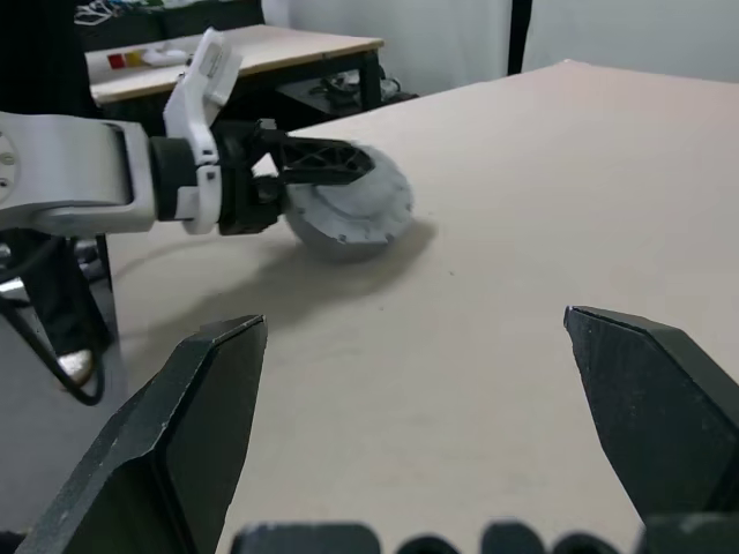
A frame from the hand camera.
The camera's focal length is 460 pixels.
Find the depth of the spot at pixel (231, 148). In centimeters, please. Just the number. 25.3
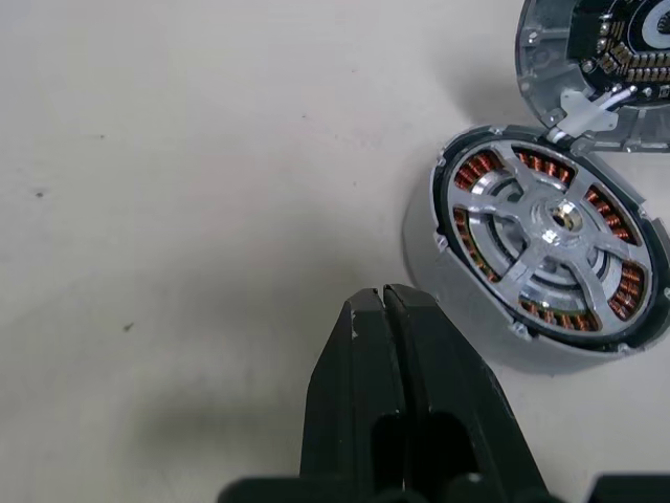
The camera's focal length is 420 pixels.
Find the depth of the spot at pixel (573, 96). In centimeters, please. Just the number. 16.3
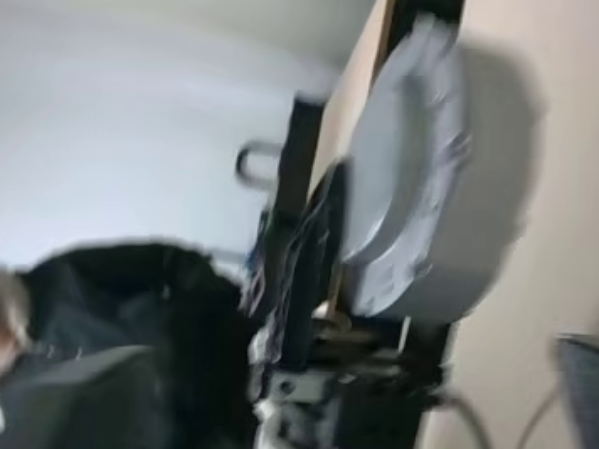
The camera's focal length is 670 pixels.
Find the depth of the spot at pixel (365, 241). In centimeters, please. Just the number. 20.7
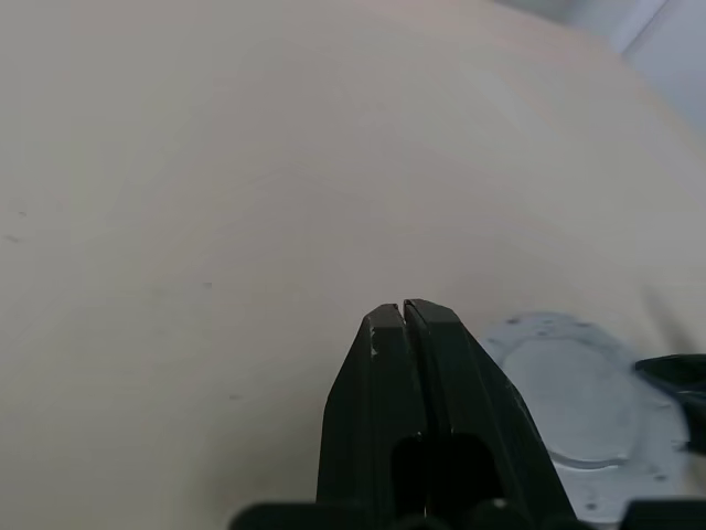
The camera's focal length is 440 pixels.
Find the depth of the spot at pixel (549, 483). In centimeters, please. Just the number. 5.8
